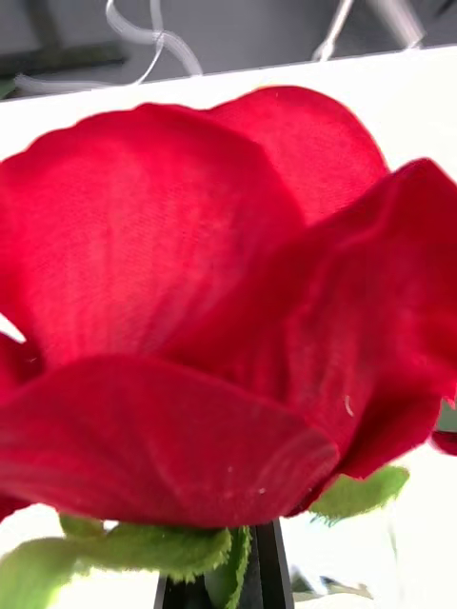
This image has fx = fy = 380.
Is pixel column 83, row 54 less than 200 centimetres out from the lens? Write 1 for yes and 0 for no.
1
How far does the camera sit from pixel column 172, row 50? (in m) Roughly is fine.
It's 1.30 metres away.
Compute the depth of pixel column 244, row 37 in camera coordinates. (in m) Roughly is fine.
About 1.34 metres from the camera.
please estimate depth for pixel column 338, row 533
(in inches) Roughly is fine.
Its depth is about 13 inches.
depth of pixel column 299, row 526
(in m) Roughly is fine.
I'd estimate 0.32 metres.
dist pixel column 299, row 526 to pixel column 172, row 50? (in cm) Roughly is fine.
About 149 centimetres, straight-line.
